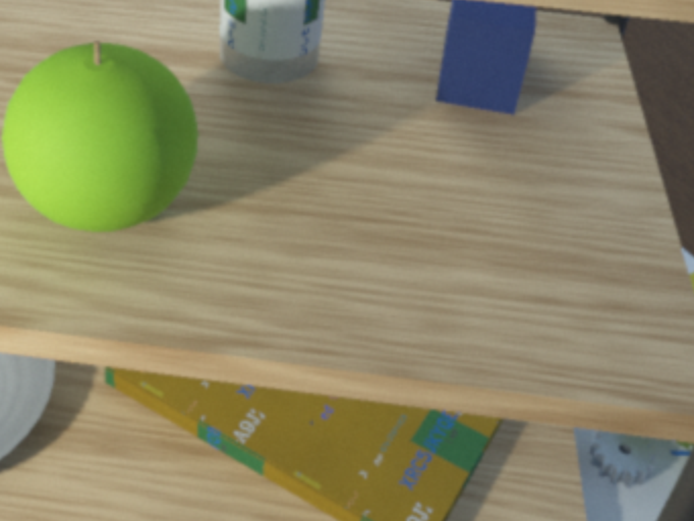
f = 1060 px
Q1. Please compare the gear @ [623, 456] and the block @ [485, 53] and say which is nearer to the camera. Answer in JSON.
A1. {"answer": "block"}

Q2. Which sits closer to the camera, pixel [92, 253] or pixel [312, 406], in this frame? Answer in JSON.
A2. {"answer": "pixel [92, 253]"}

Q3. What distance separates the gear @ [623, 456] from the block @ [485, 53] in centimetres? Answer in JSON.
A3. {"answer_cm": 26}

